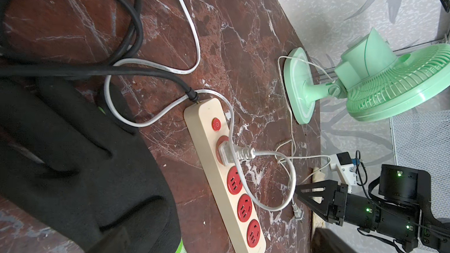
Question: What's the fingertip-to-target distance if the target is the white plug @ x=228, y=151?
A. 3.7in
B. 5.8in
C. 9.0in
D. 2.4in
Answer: B. 5.8in

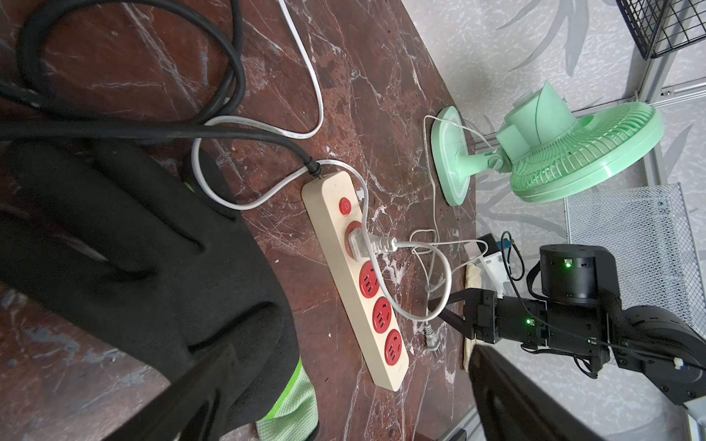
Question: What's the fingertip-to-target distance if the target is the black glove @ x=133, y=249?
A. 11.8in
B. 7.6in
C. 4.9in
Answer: C. 4.9in

